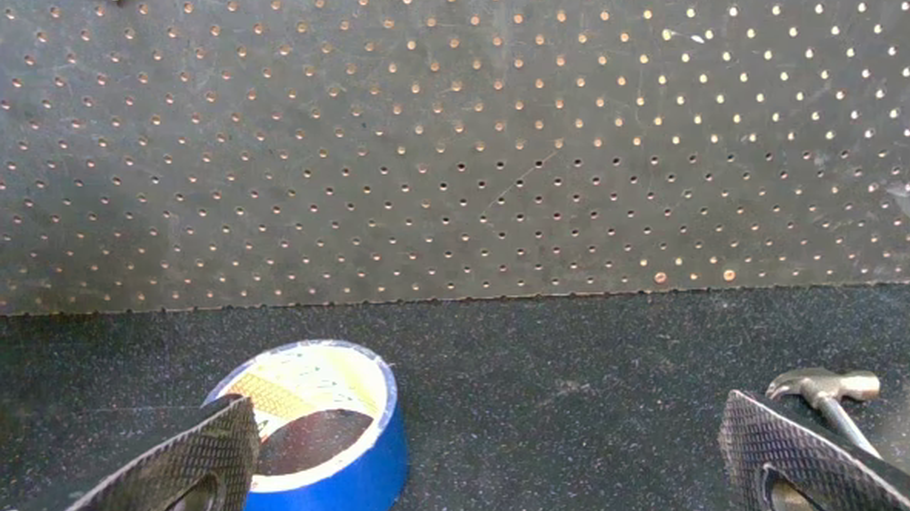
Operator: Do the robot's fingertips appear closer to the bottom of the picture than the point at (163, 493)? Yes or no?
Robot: No.
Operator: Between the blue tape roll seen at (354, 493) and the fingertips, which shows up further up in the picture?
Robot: The fingertips.
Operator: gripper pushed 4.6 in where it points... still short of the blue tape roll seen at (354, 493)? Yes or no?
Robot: No.
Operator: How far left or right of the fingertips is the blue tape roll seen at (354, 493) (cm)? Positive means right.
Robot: -5.9
